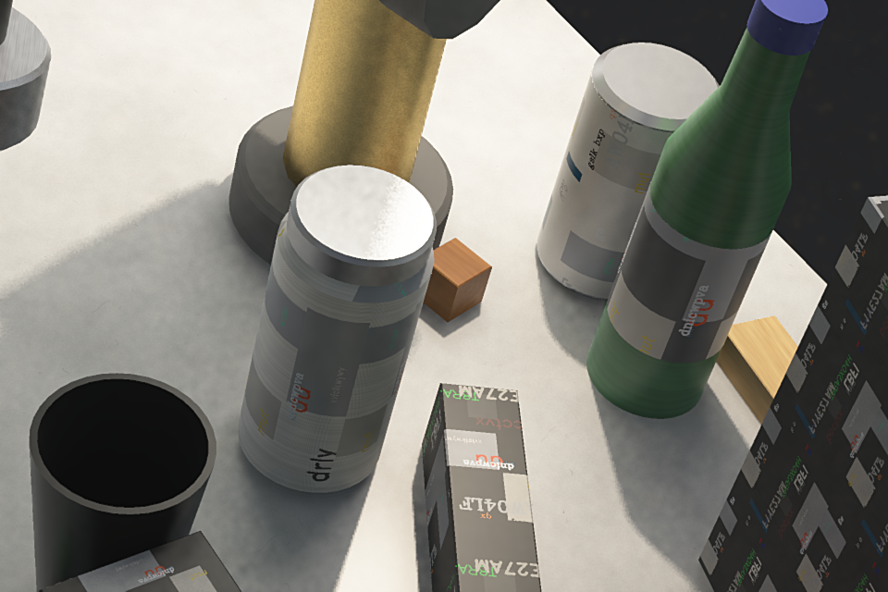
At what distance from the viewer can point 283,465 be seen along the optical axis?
0.91 meters

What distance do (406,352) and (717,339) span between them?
172 millimetres

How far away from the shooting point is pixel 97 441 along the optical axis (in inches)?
32.33

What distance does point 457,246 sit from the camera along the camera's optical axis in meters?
1.02

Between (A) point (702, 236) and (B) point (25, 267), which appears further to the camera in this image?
(B) point (25, 267)

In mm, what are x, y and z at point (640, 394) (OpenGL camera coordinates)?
(95, -48, -991)

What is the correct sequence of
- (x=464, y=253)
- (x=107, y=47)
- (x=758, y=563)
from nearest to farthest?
(x=758, y=563)
(x=464, y=253)
(x=107, y=47)

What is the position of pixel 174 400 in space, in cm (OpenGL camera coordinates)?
(-10.6, -4.1, -80.5)

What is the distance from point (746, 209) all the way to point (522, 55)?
31.4 centimetres

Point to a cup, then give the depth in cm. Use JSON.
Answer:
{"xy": [114, 465], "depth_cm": 83.2}

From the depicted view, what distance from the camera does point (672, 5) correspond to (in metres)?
2.81

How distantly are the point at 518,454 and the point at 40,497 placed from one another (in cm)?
22.7

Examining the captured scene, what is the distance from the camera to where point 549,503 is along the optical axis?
0.95m

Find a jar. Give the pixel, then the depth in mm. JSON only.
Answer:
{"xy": [336, 327], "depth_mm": 843}

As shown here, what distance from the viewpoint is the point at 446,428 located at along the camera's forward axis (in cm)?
90.7

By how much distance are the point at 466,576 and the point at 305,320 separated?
12.5cm

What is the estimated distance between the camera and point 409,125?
98.3 cm

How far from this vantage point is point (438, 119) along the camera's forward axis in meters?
1.13

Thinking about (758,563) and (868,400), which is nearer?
(868,400)
